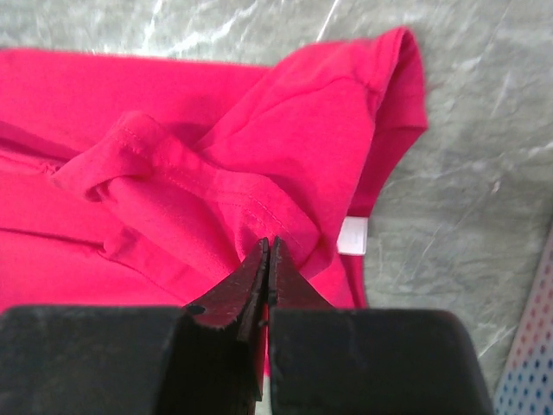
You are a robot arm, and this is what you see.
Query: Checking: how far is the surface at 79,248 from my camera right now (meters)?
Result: 0.267
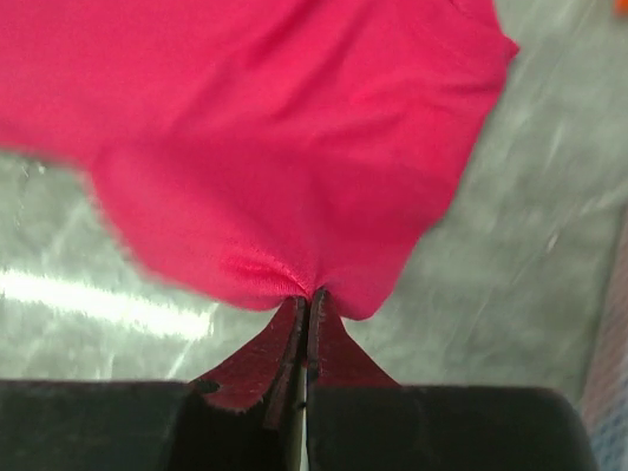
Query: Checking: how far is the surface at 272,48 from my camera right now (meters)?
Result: 0.276
